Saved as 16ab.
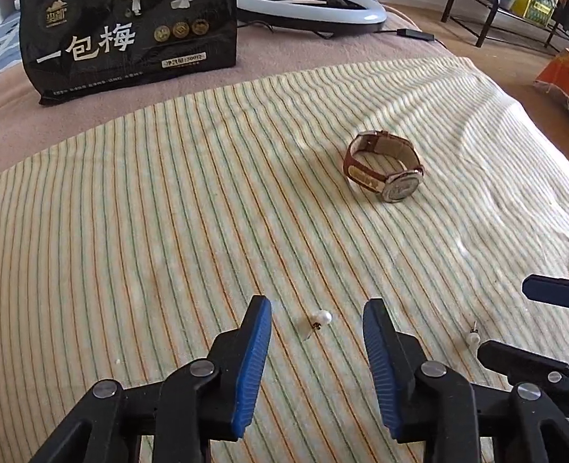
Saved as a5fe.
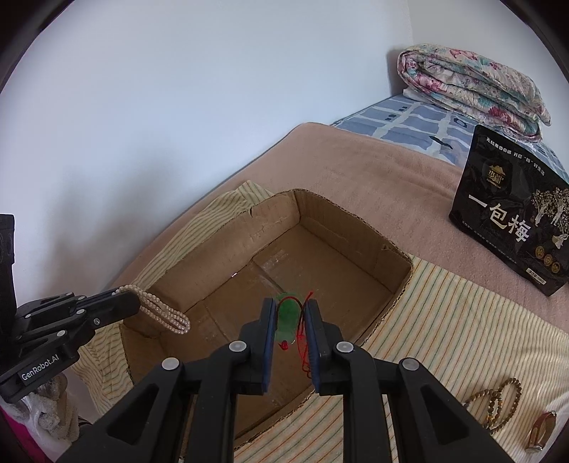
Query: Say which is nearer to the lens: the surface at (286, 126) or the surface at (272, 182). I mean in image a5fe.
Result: the surface at (272, 182)
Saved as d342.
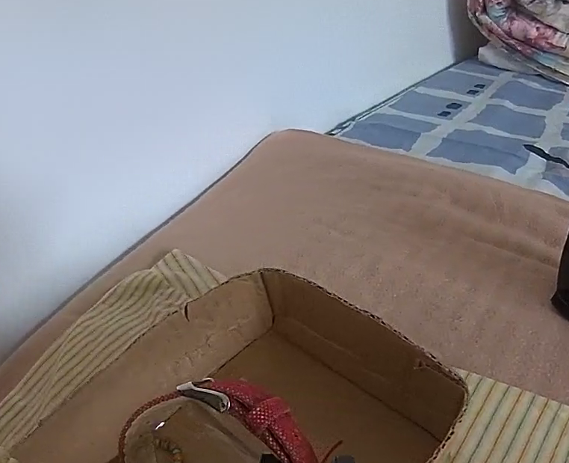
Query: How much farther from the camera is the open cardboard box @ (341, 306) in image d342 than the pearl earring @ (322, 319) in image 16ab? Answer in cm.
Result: 9 centimeters
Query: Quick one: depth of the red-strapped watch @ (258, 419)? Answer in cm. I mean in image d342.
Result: 11 centimeters
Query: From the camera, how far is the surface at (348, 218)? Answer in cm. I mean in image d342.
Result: 45 centimeters
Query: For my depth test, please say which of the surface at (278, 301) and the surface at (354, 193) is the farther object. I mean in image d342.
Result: the surface at (354, 193)
